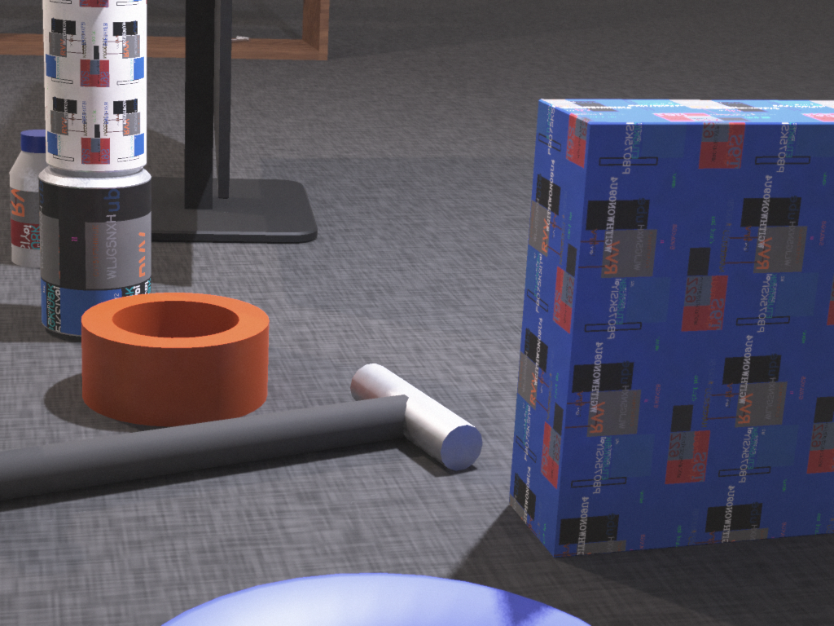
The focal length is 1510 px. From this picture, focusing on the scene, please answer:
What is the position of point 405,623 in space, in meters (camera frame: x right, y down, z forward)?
(-0.005, 0.131, 0.636)

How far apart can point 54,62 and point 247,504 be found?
0.358m

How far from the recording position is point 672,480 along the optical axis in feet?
2.418

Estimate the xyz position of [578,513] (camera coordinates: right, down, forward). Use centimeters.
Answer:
(7.8, 9.7, 72.7)

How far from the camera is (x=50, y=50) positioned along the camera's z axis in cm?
97.2

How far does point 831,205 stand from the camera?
0.717 meters

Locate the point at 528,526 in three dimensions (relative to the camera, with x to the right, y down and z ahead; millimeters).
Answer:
(57, 108, 762)

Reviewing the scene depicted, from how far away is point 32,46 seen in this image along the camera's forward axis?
91.27 inches

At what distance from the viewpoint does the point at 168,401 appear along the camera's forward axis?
866mm

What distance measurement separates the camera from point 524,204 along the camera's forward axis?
4.865 feet

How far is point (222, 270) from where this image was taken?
3.931 ft

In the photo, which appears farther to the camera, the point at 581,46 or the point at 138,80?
the point at 581,46

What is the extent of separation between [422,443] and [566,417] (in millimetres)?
148

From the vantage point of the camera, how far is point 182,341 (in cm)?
86.9

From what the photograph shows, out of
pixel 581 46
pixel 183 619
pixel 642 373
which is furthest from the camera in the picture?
pixel 581 46

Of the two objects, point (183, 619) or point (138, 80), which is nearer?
point (183, 619)

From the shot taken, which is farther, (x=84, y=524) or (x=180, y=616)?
(x=84, y=524)

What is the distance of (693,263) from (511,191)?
0.840 metres

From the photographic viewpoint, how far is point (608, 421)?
2.352ft

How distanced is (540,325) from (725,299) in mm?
90

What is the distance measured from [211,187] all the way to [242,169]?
235 millimetres

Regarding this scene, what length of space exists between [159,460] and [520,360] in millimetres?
196

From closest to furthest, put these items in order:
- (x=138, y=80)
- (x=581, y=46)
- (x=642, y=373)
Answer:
(x=642, y=373)
(x=138, y=80)
(x=581, y=46)
